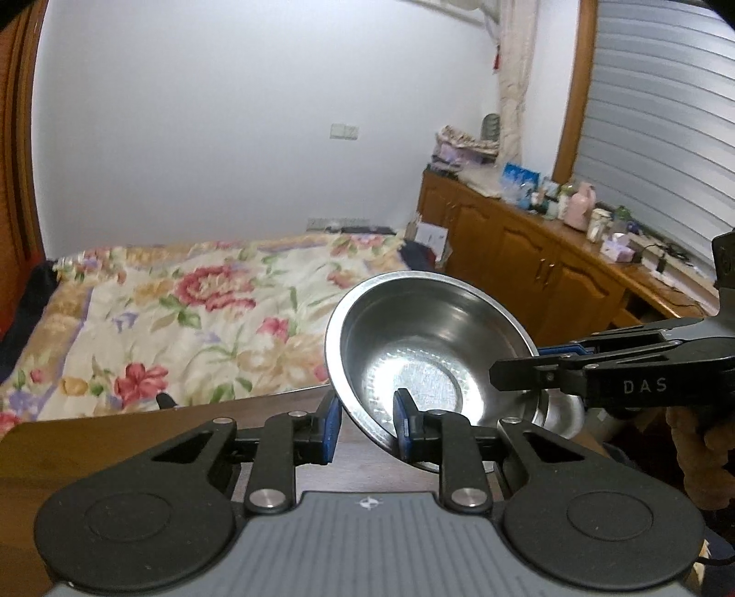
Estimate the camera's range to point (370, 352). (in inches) 7.9
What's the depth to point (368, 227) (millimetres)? 2185
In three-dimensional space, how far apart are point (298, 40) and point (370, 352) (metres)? 1.939
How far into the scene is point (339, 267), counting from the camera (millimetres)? 1178
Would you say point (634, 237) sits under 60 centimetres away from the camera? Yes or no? No.
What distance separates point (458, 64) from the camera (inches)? 67.2
